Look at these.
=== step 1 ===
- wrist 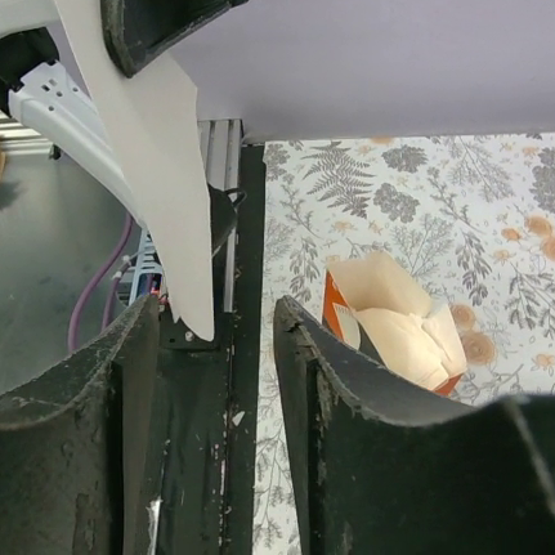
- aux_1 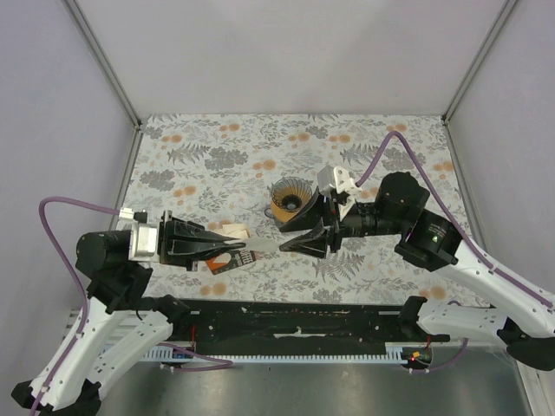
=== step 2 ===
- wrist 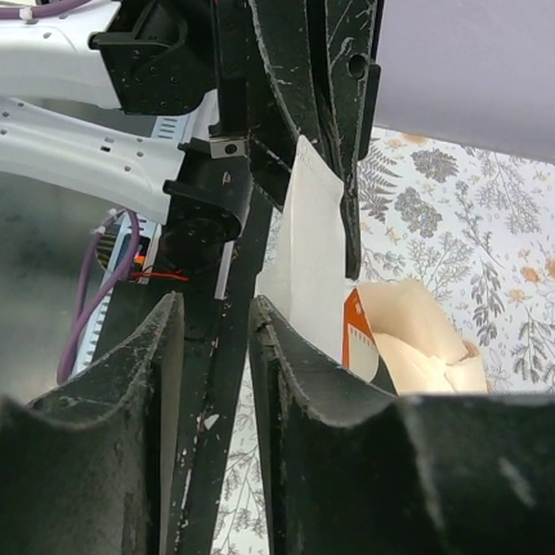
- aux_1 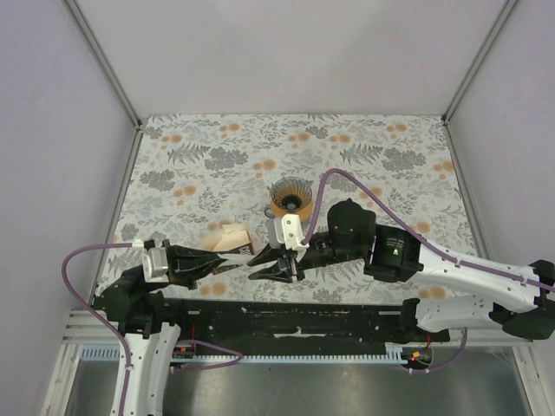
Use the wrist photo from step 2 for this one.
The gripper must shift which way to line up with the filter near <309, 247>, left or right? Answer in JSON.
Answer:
{"answer": "right"}
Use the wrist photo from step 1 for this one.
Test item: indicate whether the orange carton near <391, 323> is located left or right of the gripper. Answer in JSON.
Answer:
{"answer": "right"}
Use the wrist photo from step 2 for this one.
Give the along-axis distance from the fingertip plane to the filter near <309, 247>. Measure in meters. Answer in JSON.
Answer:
{"answer_m": 0.025}
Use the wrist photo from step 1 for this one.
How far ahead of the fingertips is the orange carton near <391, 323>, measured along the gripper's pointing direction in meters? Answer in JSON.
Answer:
{"answer_m": 0.159}
